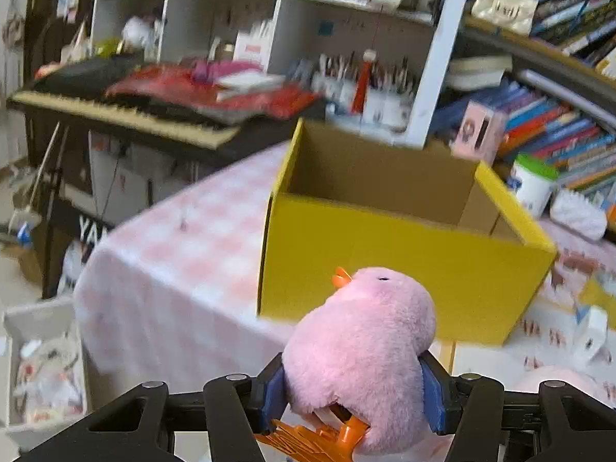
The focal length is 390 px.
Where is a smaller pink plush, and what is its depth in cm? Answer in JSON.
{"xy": [353, 352], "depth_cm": 11.5}
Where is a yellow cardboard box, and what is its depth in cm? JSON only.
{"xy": [496, 266], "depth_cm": 30.4}
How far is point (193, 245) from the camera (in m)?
0.384
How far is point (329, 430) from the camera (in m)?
0.112
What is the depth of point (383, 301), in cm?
13.4
